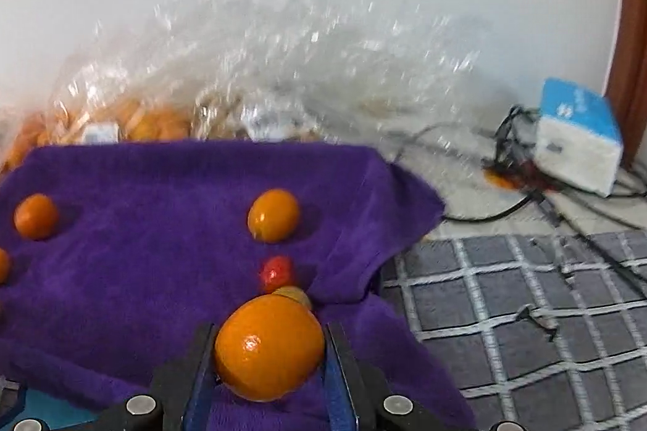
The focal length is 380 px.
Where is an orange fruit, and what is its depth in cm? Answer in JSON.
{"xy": [270, 346], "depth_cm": 9.6}
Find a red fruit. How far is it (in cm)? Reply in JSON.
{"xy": [277, 272], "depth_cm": 21.1}
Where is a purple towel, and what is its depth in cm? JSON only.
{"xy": [154, 252], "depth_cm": 25.8}
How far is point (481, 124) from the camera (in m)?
0.348
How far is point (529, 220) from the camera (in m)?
0.245
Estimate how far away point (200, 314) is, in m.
0.217
